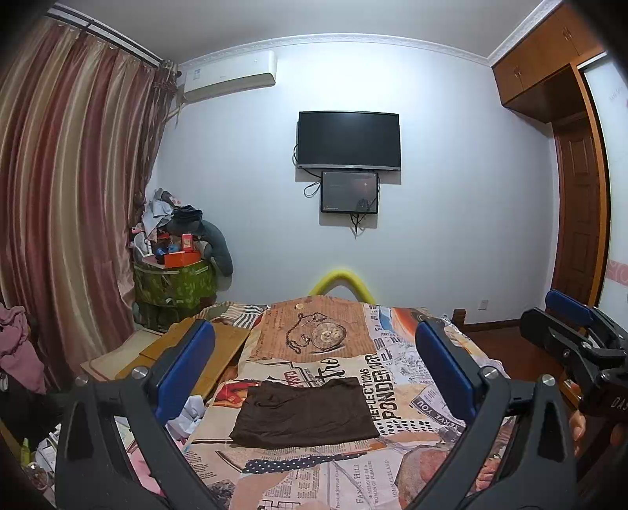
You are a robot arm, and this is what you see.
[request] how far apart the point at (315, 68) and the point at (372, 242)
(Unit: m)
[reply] It comes to 1.47m.
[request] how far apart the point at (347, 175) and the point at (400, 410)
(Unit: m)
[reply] It comes to 1.46m.
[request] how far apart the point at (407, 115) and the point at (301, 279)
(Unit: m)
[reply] It comes to 1.52m.
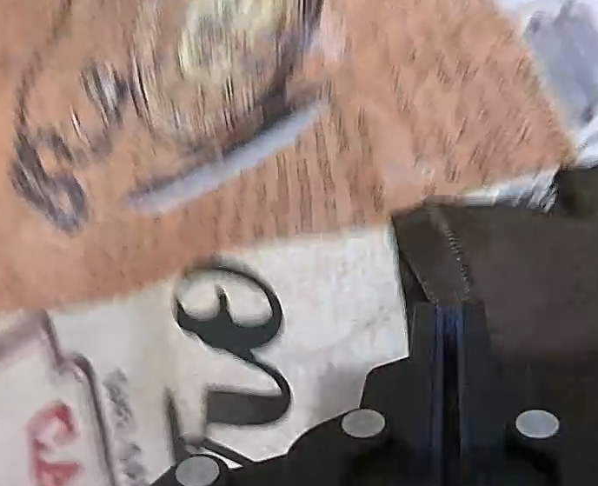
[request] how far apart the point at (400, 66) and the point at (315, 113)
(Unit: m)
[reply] It comes to 0.05m.
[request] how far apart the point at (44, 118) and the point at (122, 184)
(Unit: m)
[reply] It comes to 0.09m.
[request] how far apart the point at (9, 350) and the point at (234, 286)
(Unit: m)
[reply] It comes to 0.17m.
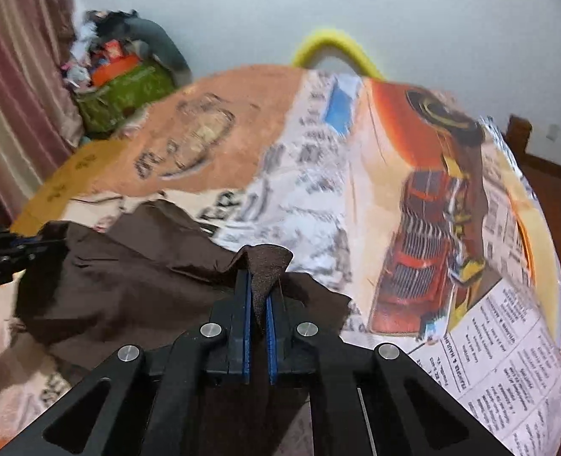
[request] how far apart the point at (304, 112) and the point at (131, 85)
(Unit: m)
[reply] It comes to 1.23m.
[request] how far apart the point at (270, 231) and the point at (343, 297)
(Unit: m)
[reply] It comes to 0.10m.
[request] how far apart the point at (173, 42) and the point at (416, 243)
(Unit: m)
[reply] It comes to 1.58m.
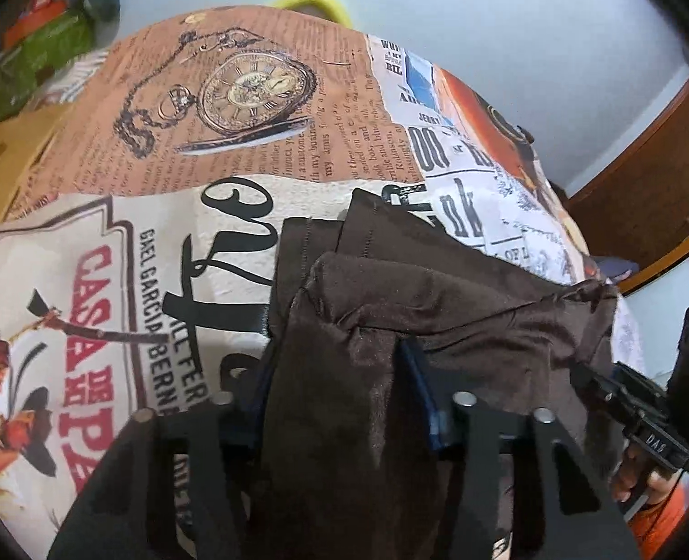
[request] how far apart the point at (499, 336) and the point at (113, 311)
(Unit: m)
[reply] It comes to 0.25m.
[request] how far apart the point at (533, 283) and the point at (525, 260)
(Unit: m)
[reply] It comes to 0.06m.
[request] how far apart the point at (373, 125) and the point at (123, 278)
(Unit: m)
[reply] It comes to 0.28m.
